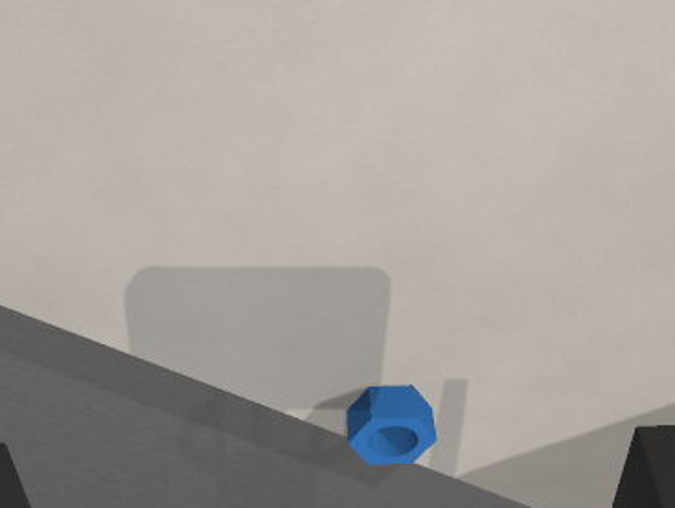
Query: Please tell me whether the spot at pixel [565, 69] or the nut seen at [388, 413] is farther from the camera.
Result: Looks like the nut seen at [388, 413].
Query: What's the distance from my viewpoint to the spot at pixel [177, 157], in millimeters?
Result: Its depth is about 191 millimeters.
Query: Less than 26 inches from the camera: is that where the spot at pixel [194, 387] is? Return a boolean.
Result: false
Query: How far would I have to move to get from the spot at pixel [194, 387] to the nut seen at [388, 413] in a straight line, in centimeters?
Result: About 108.7 centimeters.
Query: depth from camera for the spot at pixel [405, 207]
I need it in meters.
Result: That's 0.203 meters.
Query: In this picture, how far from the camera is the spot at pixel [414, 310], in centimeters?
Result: Roughly 22.4 centimeters.
